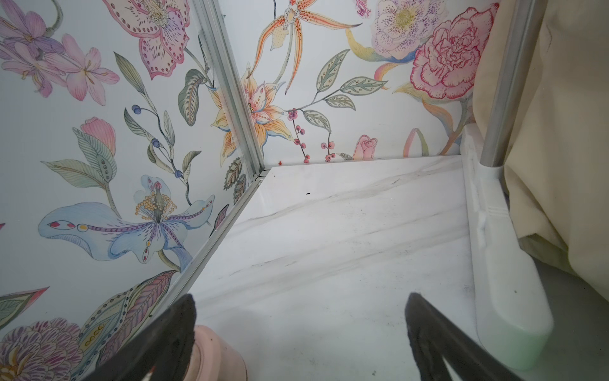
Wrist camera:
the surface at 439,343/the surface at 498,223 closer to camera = The surface at 439,343.
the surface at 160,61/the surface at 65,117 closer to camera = The surface at 65,117.
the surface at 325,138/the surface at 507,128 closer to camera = The surface at 507,128.
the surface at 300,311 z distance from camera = 21.6 cm.
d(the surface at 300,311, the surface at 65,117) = 31.9 cm.
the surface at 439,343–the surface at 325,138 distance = 45.0 cm.
